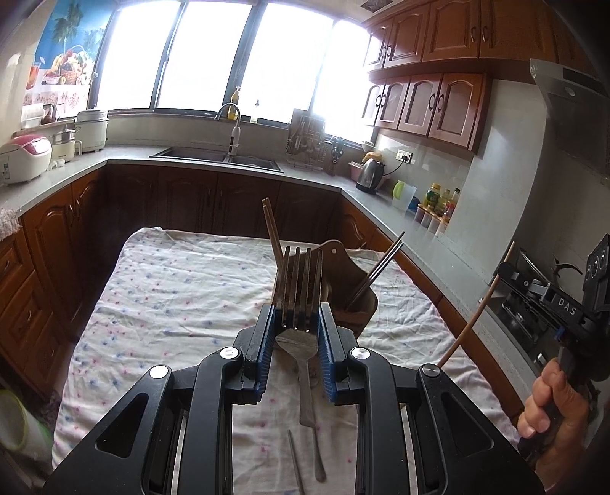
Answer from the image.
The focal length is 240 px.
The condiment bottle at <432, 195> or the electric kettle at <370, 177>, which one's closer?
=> the condiment bottle
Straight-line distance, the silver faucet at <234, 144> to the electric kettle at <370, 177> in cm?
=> 94.0 cm
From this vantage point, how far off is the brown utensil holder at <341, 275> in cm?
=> 35.4 cm
